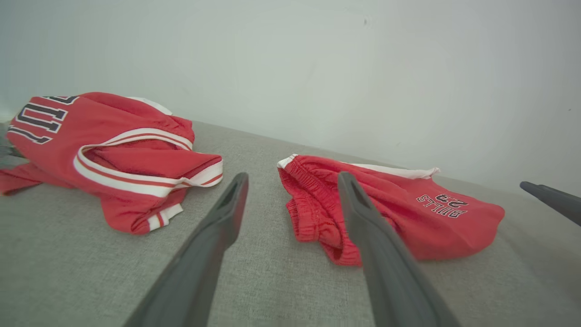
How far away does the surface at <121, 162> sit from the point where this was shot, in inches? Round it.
8 in
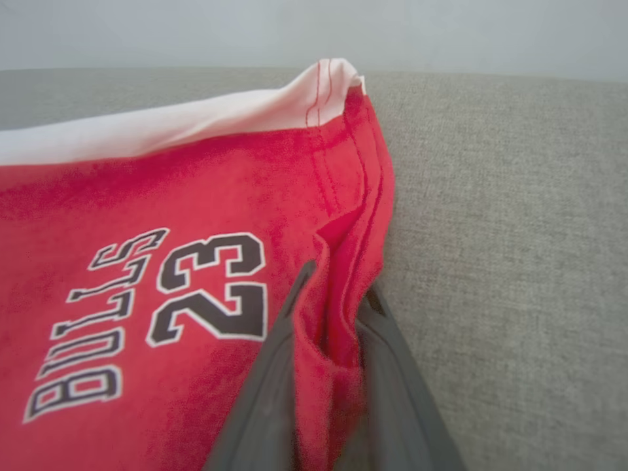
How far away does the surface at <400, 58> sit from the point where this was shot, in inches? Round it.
13 in
